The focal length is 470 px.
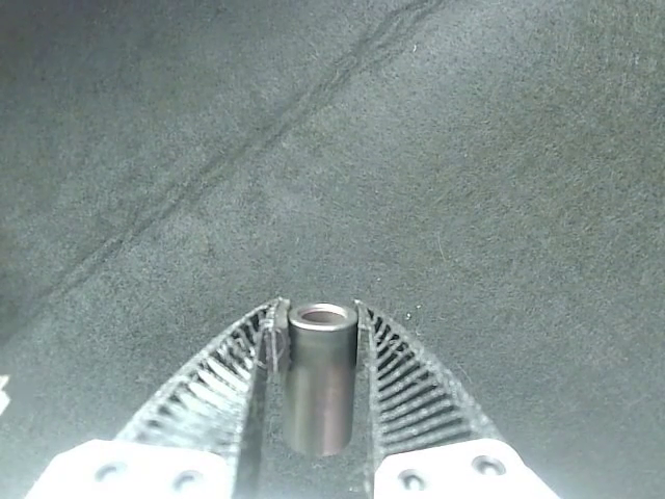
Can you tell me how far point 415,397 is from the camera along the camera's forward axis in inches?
3.75

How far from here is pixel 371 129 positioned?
0.21 m

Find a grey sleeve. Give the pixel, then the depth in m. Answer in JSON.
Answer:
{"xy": [319, 378], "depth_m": 0.121}

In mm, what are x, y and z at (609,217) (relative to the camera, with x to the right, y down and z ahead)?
(111, -10, 188)

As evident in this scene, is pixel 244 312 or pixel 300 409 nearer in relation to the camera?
pixel 300 409

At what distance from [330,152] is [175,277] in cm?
9.3

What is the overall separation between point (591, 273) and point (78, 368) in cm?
23.0

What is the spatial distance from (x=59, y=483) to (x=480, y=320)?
6.22 inches

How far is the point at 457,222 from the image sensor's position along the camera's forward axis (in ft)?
0.66

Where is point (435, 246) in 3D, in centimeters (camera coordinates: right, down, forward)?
(4.6, 0.2, 20.0)

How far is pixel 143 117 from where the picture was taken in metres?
0.24

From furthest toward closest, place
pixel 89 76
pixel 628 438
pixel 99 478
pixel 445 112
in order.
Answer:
pixel 89 76 → pixel 445 112 → pixel 628 438 → pixel 99 478

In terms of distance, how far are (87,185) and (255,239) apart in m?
0.10

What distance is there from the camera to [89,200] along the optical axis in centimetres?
23.9

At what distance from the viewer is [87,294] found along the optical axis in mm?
230

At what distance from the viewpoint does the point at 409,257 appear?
20.2cm

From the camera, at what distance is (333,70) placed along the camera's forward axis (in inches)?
8.72

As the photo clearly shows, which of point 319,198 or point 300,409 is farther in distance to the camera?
point 319,198
